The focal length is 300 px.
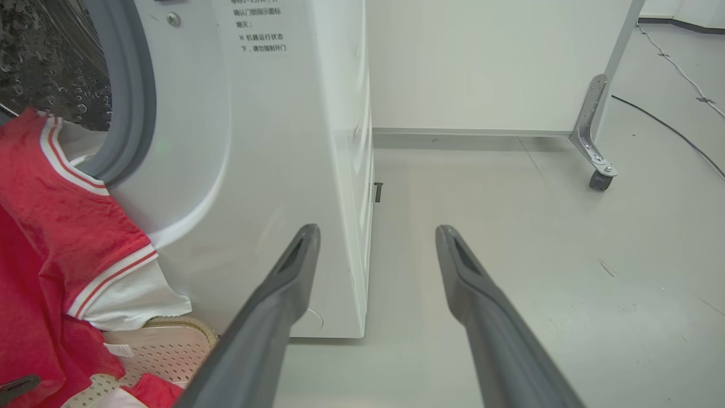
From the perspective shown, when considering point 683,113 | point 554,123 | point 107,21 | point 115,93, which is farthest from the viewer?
point 683,113

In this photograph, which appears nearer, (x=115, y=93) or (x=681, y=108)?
(x=115, y=93)

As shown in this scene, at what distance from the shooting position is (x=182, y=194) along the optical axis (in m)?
0.290

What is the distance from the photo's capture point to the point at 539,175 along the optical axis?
795mm

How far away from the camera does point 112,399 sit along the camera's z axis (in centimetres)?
33.7

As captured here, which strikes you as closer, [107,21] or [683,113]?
[107,21]

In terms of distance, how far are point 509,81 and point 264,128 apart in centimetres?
71.3

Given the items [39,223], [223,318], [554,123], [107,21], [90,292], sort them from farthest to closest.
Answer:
[554,123] > [223,318] > [90,292] > [39,223] > [107,21]

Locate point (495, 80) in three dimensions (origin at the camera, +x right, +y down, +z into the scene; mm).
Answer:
(323, -303, 742)

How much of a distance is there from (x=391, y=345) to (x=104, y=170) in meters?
0.424

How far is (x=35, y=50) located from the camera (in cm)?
46.0

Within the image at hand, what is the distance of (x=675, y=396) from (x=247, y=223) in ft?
2.008

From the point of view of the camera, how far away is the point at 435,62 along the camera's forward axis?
2.397 ft

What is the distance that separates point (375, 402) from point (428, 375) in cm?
8.8

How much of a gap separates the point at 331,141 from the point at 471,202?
1.881ft

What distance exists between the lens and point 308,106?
215mm

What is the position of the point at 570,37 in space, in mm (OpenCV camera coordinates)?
(459, -369, 664)

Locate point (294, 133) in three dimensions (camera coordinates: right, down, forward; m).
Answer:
(-0.051, -0.053, 0.229)

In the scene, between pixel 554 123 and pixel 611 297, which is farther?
pixel 554 123

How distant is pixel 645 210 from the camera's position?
2.187 ft

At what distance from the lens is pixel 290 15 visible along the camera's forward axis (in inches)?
7.21

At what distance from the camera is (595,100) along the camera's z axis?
0.739m

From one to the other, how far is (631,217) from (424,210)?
0.469 metres
